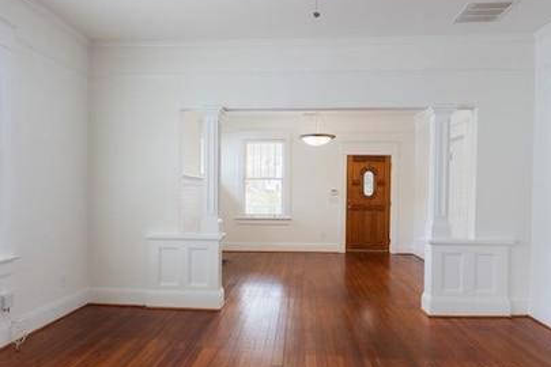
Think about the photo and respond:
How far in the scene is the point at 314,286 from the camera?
16.3 feet

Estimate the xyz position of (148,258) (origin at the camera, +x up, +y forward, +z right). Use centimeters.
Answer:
(-85, 406, -141)

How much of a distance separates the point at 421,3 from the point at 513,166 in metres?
1.93

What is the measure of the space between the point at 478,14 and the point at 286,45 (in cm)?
180

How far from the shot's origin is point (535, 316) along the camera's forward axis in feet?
12.1

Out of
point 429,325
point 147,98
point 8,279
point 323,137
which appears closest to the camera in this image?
point 8,279

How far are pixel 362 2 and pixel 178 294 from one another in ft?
11.0

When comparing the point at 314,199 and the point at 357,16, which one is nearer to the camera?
the point at 357,16

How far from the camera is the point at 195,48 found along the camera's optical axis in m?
4.09

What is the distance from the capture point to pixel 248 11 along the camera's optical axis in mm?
3398

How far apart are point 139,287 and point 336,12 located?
3.45 metres

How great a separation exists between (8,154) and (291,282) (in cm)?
363

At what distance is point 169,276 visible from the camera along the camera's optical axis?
4.01 metres

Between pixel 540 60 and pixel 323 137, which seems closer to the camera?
pixel 540 60

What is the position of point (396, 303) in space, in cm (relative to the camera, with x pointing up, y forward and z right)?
(-139, 419, 139)

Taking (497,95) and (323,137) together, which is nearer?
(497,95)

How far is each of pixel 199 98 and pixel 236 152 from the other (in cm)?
387

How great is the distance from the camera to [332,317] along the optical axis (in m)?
3.70

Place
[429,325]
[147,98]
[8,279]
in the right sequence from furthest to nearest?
[147,98] > [429,325] > [8,279]

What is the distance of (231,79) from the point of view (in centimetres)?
408

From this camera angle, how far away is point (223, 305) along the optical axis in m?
4.06

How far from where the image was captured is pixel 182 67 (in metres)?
4.10

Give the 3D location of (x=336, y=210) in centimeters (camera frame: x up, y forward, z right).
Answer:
(-58, 786, 129)
